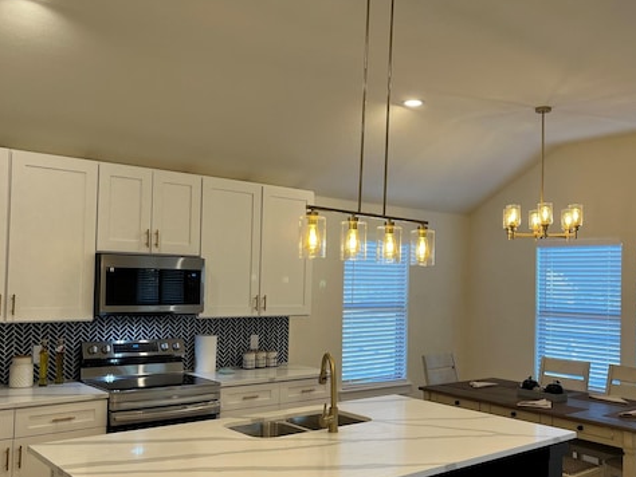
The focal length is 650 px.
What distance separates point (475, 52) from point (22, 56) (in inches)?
96.9

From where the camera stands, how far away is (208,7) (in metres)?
3.16

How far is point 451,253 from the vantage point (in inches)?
268

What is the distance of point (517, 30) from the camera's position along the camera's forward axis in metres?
3.38

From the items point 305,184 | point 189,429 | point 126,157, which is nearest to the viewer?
point 189,429

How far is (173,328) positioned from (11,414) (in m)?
1.44

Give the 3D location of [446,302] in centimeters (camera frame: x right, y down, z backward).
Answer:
(134, 67, -675)

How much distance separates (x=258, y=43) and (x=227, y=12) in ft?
1.26

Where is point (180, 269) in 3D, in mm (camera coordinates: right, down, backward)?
(-937, 216, -4437)

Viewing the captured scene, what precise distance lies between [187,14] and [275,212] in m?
2.06

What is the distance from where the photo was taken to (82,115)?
159 inches

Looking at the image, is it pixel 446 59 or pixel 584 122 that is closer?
pixel 446 59

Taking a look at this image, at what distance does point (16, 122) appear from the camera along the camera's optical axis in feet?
13.0

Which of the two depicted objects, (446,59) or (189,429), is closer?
(189,429)

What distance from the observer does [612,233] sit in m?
5.67

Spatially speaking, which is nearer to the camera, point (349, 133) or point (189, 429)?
point (189, 429)

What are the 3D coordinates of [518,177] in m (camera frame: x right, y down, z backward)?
(1.99, -0.60, -6.41)

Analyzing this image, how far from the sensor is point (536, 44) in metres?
3.58

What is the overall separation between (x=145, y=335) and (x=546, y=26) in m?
3.27

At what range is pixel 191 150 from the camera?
184 inches

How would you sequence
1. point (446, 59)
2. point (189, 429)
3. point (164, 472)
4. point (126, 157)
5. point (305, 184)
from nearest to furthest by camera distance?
point (164, 472)
point (189, 429)
point (446, 59)
point (126, 157)
point (305, 184)

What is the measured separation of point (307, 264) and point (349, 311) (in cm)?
95

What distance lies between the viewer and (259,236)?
195 inches
